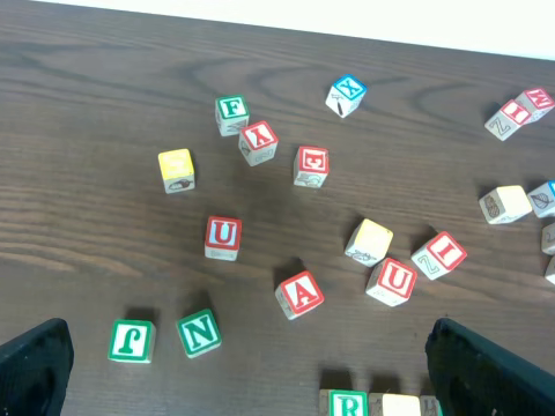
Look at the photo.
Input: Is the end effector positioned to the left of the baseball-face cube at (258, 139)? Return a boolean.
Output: True
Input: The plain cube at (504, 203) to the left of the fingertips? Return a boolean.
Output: False
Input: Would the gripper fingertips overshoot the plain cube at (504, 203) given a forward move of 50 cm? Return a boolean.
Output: True
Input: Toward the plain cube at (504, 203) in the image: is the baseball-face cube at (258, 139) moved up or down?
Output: Down
